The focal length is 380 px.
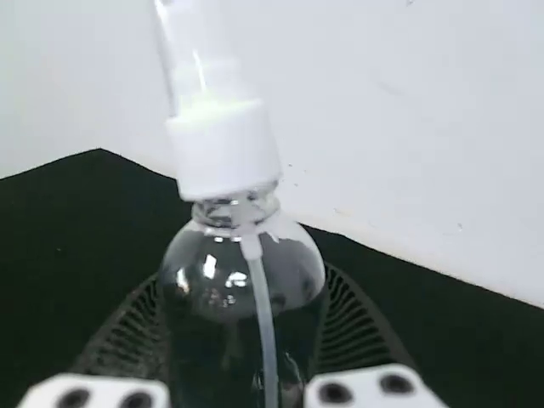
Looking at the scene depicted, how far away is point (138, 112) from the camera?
15.37 inches

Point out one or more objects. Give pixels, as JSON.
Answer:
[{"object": "capped bottle", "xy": [212, 273]}]

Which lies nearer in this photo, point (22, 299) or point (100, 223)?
point (22, 299)

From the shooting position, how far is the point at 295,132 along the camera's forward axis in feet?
0.976

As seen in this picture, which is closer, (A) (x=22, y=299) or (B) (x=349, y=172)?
(A) (x=22, y=299)

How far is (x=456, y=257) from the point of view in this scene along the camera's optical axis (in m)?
0.256

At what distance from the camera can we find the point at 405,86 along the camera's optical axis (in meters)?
0.244

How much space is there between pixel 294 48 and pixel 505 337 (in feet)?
0.724

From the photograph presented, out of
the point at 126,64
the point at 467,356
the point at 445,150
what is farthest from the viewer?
the point at 126,64

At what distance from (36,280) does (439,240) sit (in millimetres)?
254

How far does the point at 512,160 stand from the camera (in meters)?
0.223

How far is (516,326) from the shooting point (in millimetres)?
200

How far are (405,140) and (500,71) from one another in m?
0.064

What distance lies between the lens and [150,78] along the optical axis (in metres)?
0.368

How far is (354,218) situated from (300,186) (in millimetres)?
50

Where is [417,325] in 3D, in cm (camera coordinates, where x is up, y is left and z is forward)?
(-6.6, -7.9, 20.3)

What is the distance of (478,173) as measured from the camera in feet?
0.771

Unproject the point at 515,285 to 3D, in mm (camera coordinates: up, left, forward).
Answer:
(-53, -154, 240)
